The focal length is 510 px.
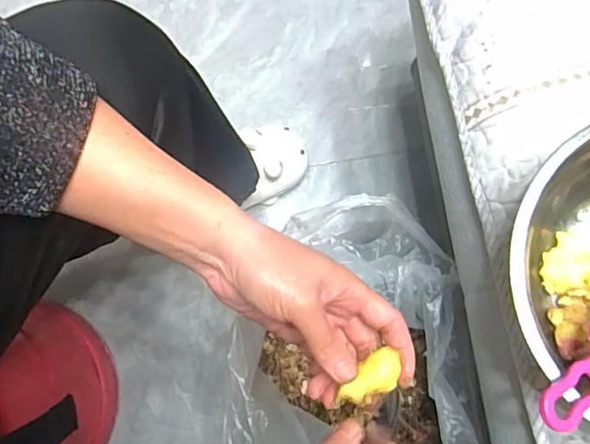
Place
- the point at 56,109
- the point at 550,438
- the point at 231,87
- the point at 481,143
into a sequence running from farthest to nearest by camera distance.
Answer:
the point at 231,87 → the point at 481,143 → the point at 550,438 → the point at 56,109

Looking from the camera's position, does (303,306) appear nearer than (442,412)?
Yes

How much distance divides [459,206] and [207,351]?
0.465 m

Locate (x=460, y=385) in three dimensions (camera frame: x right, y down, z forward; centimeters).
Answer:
(19.2, 19.0, 58.5)

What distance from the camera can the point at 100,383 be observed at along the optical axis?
2.384 feet

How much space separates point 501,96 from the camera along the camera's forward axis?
1.349 feet

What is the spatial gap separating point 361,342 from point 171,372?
0.501 m

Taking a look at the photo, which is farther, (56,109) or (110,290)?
(110,290)

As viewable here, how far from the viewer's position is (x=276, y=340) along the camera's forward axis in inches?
29.54

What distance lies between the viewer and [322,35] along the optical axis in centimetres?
88.2

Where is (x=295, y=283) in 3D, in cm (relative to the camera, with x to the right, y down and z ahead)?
(0.1, 3.7, 30.8)

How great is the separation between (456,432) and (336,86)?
1.839 feet

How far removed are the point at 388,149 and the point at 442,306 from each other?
0.351 metres

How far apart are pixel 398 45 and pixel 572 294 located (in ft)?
2.039

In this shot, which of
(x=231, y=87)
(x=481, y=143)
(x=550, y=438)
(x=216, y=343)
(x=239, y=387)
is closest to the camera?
(x=550, y=438)

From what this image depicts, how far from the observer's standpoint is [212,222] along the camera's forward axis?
31.8 cm

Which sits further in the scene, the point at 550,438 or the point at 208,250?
the point at 550,438

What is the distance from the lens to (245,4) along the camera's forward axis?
904 mm

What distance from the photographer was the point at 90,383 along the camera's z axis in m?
0.703

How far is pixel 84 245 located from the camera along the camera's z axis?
0.489m

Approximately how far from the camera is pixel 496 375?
0.429 metres

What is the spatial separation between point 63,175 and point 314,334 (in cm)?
17.4

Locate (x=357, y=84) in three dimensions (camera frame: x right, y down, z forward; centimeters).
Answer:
(10.4, -22.9, 86.0)
